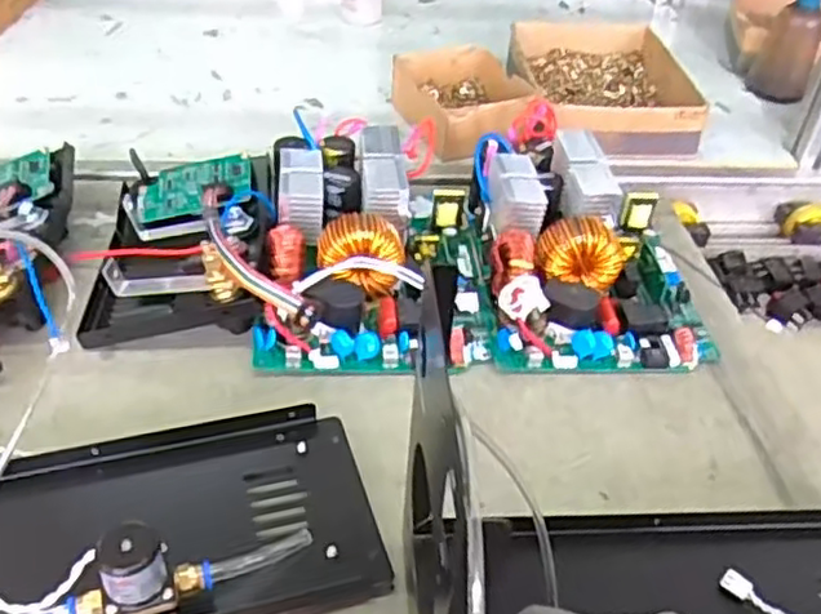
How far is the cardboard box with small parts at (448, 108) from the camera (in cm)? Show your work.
Opposite edges: (390, 93), (537, 93)
True size ≈ 15.0 cm
Size in pixels = 537 - 390 = 147 px
Focal length ≈ 810 px
Depth = focal length × true size / size in pixels = 810 × 15.0 / 147 = 82.7 cm
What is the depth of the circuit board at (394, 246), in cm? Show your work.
Opposite edges: (374, 126), (374, 374)
True size ≈ 19.2 cm
Size in pixels = 374 - 126 = 248 px
Depth = focal length × true size / size in pixels = 810 × 19.2 / 248 = 62.7 cm
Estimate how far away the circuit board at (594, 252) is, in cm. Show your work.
Opposite edges: (543, 97), (543, 371)
True size ≈ 22.0 cm
Size in pixels = 371 - 97 = 274 px
Depth = focal length × true size / size in pixels = 810 × 22.0 / 274 = 65.0 cm
